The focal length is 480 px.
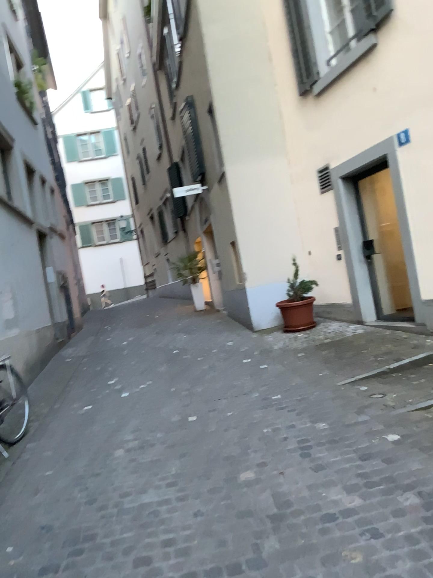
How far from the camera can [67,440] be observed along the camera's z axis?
394cm

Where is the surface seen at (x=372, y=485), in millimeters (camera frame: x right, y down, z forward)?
(854, 1104, 2617)

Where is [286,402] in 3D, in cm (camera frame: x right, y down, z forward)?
(61, 103, 415)

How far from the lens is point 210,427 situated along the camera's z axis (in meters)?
3.83

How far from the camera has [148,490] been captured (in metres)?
2.92

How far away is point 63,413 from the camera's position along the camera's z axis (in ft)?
15.3

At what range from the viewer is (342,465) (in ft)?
9.47

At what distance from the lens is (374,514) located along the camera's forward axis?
2.35 meters

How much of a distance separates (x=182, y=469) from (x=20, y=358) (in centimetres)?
263

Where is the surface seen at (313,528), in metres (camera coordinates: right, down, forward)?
(0.47, 1.18, 2.31)

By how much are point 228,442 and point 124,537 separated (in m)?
1.16

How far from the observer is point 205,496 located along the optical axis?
2.76 m

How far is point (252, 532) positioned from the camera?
7.73ft

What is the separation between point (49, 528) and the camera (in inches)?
104
